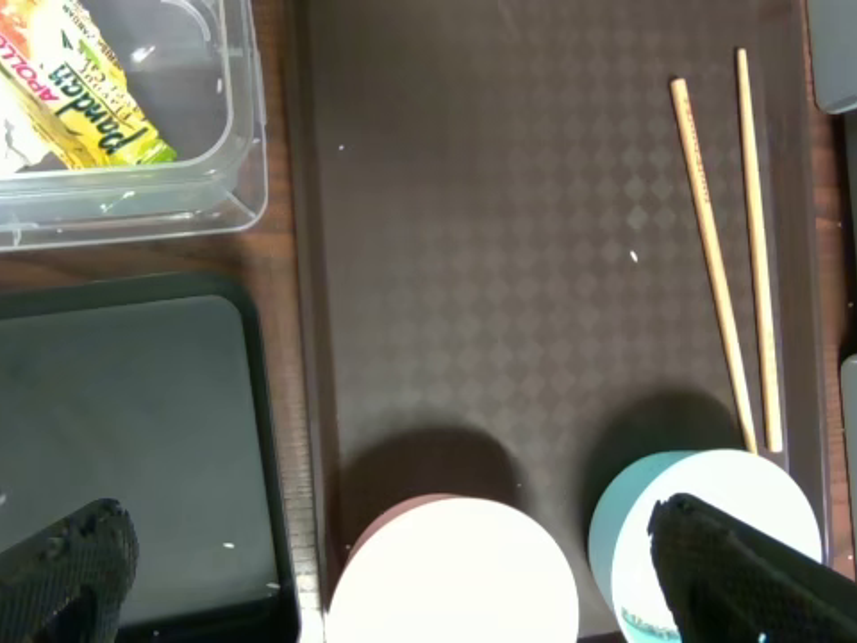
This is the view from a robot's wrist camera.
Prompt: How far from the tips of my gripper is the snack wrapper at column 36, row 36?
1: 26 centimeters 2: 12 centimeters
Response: 1

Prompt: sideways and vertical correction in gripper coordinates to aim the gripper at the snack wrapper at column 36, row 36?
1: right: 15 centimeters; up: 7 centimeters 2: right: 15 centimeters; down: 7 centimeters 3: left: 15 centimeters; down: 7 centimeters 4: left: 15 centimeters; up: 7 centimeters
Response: 4

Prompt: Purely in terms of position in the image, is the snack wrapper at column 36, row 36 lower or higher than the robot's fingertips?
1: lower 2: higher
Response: 2

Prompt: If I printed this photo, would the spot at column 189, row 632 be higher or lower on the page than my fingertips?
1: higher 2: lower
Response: 2

